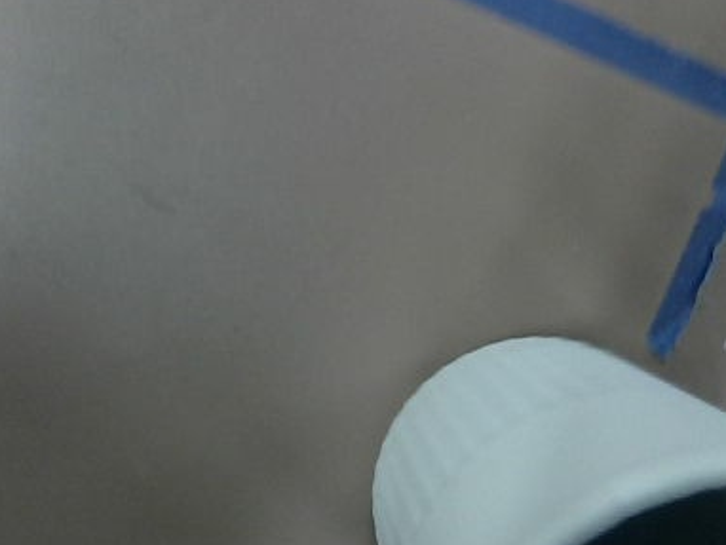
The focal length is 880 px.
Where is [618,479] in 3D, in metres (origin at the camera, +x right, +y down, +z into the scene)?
(0.043, 0.035, 0.148)

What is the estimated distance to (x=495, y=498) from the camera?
15.3cm

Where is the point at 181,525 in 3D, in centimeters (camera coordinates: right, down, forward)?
(-4.6, 6.5, 22.2)

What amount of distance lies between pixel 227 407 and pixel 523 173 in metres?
0.10

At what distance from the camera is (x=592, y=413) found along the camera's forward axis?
0.560ft

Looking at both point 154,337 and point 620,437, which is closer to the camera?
point 620,437

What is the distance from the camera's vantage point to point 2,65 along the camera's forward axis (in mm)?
212

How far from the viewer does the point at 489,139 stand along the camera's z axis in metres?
0.22

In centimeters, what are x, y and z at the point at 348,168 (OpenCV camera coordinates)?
(-0.4, -2.6, 22.0)

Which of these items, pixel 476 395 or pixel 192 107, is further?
pixel 192 107

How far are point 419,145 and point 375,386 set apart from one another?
62mm

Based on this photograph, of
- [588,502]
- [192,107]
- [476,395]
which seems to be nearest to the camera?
[588,502]

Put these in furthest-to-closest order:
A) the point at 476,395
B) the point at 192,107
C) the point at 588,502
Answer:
the point at 192,107
the point at 476,395
the point at 588,502

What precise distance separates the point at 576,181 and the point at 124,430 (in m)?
0.13

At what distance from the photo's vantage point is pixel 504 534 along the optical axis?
0.14 meters

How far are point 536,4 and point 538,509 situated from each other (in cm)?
13.1

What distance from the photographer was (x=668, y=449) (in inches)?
5.98

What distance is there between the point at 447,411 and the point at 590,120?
8.4 centimetres

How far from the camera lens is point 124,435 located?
219mm

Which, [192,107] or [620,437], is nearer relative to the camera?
[620,437]

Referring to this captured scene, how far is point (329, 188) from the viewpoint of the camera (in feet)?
0.72

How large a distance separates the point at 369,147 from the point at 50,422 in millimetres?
105

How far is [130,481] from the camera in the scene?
220 millimetres
